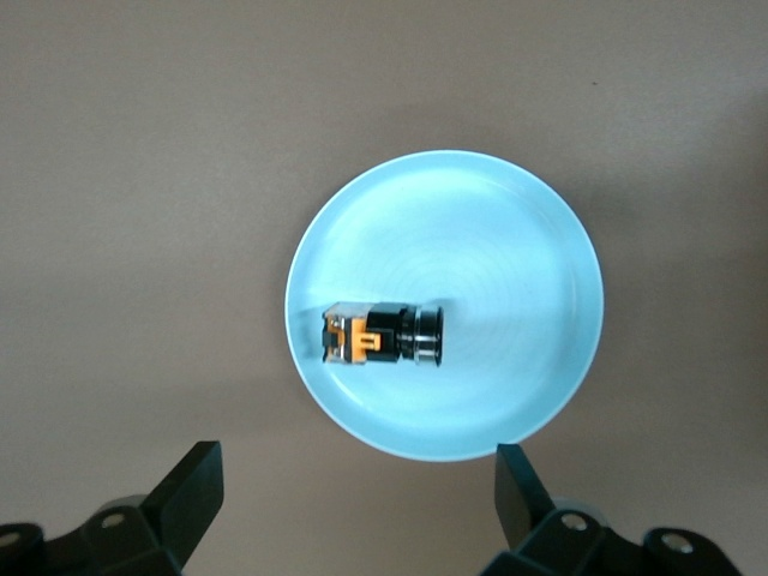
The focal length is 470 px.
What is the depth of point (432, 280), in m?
0.28
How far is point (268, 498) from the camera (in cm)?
31.7
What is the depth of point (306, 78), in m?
0.27
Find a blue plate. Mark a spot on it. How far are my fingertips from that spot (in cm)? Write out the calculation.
Where the fingertips would meet: pixel (358, 469), depth ≈ 16.4 cm
Blue plate: pixel (457, 231), depth ≈ 27.8 cm
Ahead = object depth - fingertip depth = 27.8 - 16.4 = 11.4 cm
Right of the fingertips ≈ 5.2 cm
Down from the fingertips ≈ -9.9 cm
Distance = sqrt(ahead^2 + right^2 + down^2) = sqrt(11.4^2 + 5.2^2 + (-9.9)^2) = 16.0 cm
